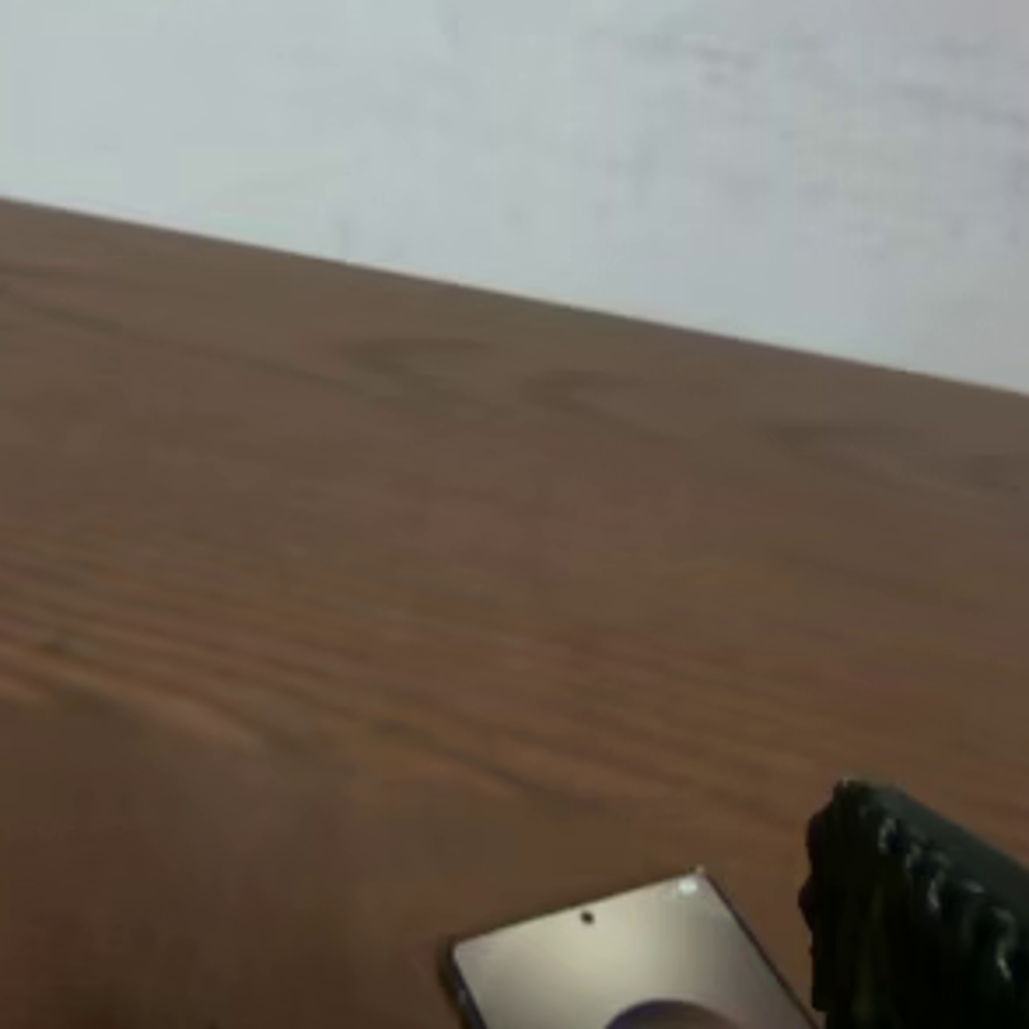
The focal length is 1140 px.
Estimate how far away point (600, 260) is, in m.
0.600
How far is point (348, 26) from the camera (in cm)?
55.1
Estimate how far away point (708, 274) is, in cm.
59.8
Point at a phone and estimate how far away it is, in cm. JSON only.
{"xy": [621, 985], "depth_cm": 26.1}
